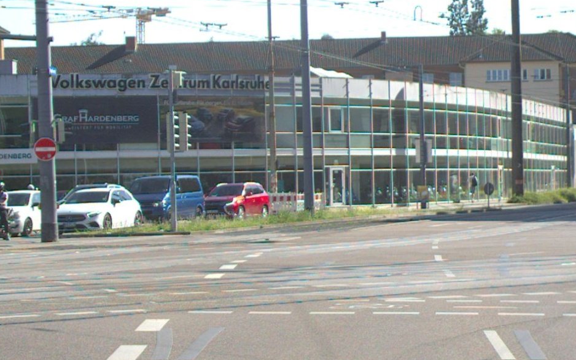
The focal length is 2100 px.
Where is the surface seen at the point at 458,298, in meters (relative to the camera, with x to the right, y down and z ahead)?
(2.07, 1.43, 25.46)

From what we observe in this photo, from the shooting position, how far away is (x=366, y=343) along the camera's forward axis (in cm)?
1962

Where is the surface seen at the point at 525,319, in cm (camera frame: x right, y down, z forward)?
(253, 147, 2238)

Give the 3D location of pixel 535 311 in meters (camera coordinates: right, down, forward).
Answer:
(2.77, 1.46, 23.47)

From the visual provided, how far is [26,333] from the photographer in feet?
68.4

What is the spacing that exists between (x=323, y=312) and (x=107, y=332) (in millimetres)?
3366

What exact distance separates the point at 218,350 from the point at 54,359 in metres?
1.54

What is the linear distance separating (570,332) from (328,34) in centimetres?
5633

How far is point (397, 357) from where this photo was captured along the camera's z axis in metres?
18.5

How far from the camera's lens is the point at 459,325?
21.6m

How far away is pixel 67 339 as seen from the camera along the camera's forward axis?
2009 centimetres

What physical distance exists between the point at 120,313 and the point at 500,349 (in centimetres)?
572

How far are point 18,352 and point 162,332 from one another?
2169 mm

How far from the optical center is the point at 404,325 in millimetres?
21665

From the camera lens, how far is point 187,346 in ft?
63.6

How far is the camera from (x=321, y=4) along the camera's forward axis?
76739 millimetres

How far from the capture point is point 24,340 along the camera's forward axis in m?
20.1
